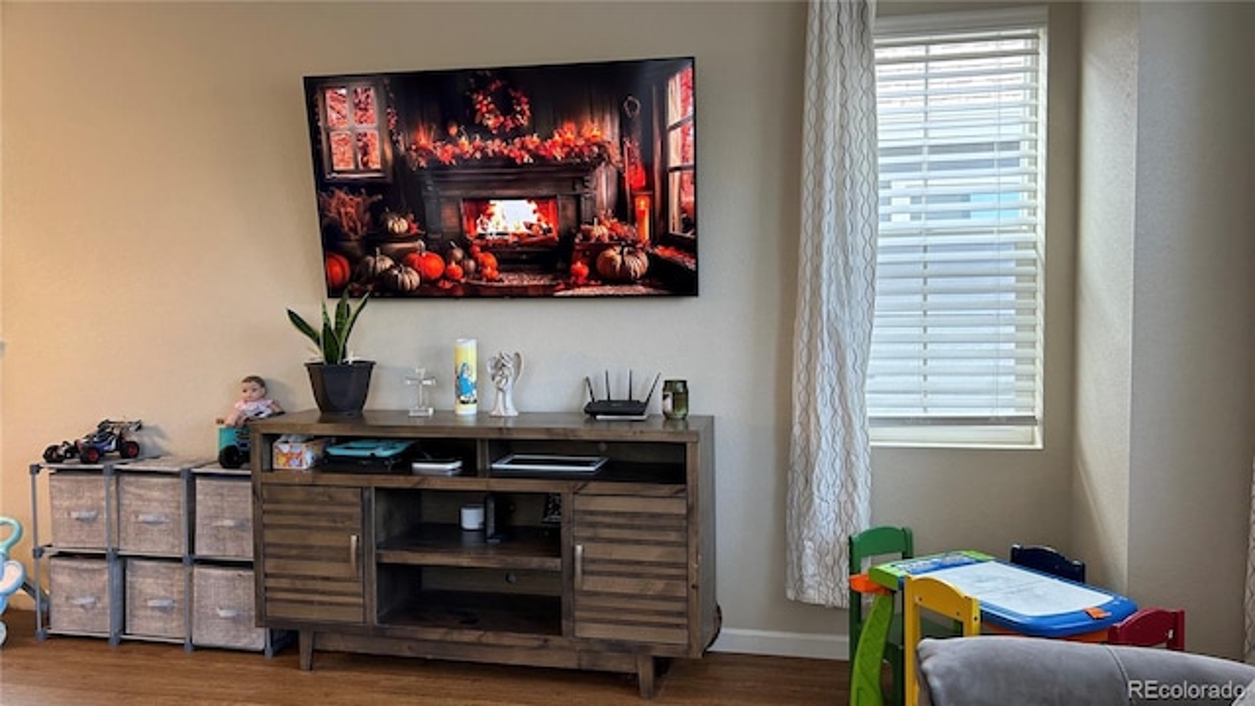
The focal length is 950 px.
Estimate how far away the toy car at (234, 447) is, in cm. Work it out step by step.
Endpoints: (233, 425), (233, 469)
Actual size ≈ 15.6 cm
Apparent size = 469 − 425 = 44 px
Distance from the camera = focal length × actual size / apparent size = 950 × 15.6 / 44 = 336.8 cm
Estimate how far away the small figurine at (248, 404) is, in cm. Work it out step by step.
Endpoints: (220, 423), (279, 404)
Actual size ≈ 22.7 cm
Apparent size = √((279 − 220)² + (423 − 404)²) = 62 px
Distance from the camera = focal length × actual size / apparent size = 950 × 22.7 / 62 = 347.8 cm
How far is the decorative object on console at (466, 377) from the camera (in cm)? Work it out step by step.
Endpoints: (465, 338), (466, 415)
Actual size ≈ 26.4 cm
Apparent size = √((466 − 465)² + (415 − 338)²) = 77 px
Distance from the camera = focal length × actual size / apparent size = 950 × 26.4 / 77 = 325.7 cm
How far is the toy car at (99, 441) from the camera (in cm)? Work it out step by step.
Endpoints: (42, 454), (139, 442)
Actual size ≈ 36.8 cm
Apparent size = √((139 − 42)² + (454 − 442)²) = 98 px
Distance from the camera = focal length × actual size / apparent size = 950 × 36.8 / 98 = 356.7 cm
